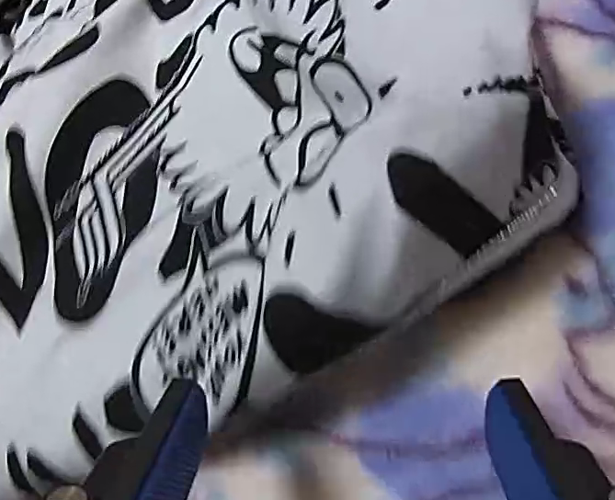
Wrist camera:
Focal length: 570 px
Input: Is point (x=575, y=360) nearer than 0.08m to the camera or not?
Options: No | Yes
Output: No
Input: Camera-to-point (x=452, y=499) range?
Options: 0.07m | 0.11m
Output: 0.11m
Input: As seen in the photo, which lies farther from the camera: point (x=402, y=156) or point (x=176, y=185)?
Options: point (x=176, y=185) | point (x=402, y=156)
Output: point (x=176, y=185)
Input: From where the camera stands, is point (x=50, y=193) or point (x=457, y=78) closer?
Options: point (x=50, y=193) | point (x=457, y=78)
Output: point (x=457, y=78)
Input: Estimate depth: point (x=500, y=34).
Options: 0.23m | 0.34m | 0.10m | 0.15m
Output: 0.10m
